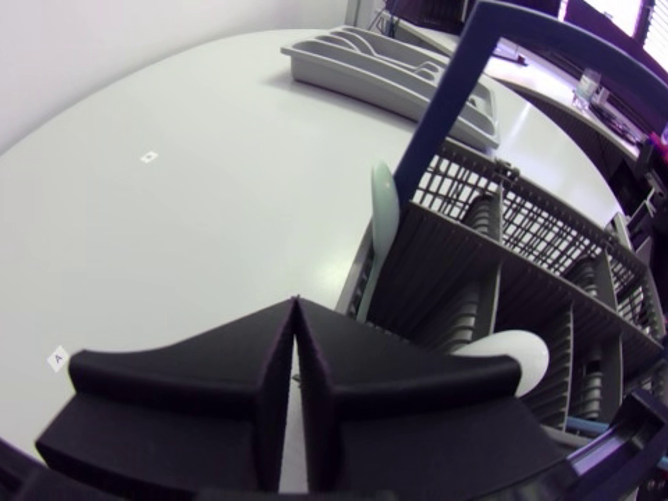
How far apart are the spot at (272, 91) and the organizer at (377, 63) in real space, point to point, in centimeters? around 18.1 centimeters
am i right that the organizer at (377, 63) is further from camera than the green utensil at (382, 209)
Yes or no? yes
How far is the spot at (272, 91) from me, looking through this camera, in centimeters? around 42.5 centimeters
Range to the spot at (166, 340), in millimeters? around 189 millimeters
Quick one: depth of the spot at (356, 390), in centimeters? around 4.0 centimeters
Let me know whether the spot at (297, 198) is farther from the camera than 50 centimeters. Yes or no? no
